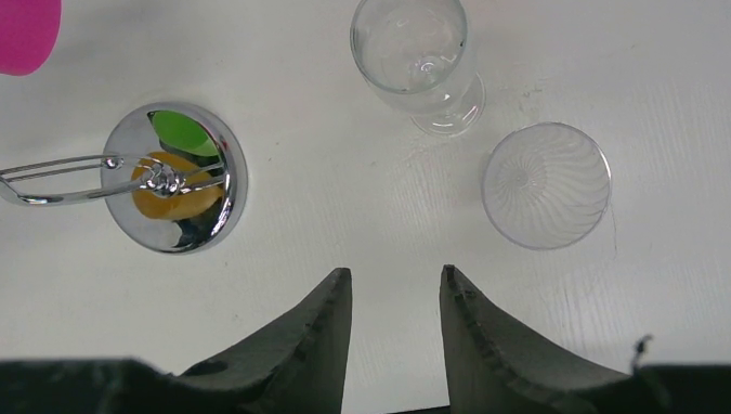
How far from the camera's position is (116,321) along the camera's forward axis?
50.6cm

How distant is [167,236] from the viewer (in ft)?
1.512

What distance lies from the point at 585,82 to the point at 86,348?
22.18 inches

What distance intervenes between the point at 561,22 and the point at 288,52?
0.236 metres

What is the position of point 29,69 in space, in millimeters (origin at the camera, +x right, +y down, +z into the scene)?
(-193, -79, 284)

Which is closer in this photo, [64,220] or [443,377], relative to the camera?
[443,377]

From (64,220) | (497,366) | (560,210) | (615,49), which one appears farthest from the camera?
(64,220)

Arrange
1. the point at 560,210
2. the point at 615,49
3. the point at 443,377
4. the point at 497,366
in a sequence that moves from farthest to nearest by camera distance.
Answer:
the point at 443,377, the point at 615,49, the point at 560,210, the point at 497,366

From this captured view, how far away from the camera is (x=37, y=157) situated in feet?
1.673

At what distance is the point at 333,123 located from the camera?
1.402ft

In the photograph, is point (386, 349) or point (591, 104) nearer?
point (591, 104)

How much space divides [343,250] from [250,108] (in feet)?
0.519

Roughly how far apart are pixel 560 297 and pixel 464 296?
32.0cm

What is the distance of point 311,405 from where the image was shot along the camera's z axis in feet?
0.251

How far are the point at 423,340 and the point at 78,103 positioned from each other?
416 mm

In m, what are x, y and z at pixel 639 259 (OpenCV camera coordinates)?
(0.229, 0.044, 0.372)

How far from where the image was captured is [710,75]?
34.6cm

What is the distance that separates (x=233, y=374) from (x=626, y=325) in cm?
40.1

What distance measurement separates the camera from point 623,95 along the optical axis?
1.193 feet

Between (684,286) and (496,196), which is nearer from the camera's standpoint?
(496,196)

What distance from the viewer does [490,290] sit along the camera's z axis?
406mm

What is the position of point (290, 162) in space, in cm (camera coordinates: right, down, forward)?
(-6.8, -4.1, 44.1)

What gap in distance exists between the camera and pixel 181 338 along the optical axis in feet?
1.602
